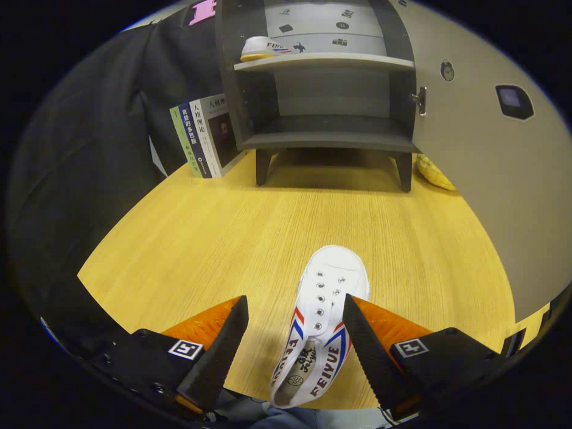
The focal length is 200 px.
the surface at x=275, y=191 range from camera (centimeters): 41
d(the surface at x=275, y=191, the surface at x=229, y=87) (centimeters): 26
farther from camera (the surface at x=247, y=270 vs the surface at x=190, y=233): surface at x=190, y=233
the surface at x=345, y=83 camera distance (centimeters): 47
